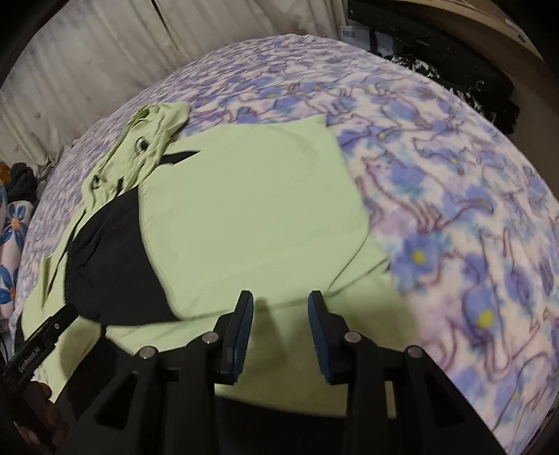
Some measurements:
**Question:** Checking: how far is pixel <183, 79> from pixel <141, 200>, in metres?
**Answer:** 0.603 metres

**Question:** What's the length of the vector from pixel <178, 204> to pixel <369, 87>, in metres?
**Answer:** 0.345 metres

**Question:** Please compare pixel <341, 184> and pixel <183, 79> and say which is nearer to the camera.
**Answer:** pixel <341, 184>

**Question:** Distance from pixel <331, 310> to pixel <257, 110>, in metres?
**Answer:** 0.303 metres

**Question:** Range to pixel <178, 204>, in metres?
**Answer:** 0.219 metres

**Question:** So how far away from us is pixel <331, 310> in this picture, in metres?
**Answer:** 0.130 metres

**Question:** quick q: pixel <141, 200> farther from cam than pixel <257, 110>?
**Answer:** no

